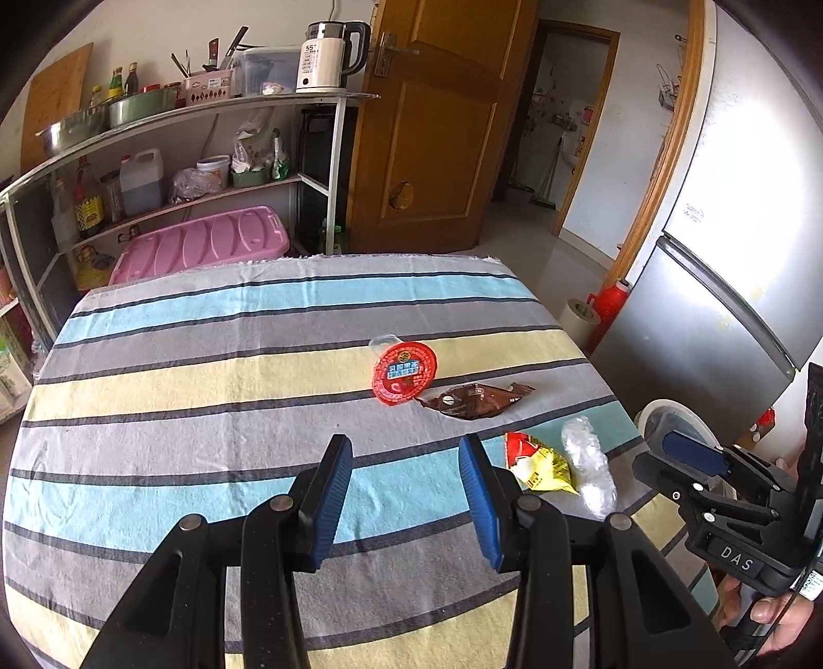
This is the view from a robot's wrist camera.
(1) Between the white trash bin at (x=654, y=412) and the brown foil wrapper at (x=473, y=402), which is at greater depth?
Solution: the white trash bin
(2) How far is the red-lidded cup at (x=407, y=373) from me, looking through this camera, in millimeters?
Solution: roughly 213 mm
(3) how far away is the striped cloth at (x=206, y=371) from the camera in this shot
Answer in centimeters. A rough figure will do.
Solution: roughly 21 cm
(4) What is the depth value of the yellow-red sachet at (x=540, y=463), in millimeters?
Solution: roughly 183 mm
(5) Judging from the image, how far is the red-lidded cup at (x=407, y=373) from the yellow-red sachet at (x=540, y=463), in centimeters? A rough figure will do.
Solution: roughly 11 cm
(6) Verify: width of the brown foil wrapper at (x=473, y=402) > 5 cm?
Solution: no
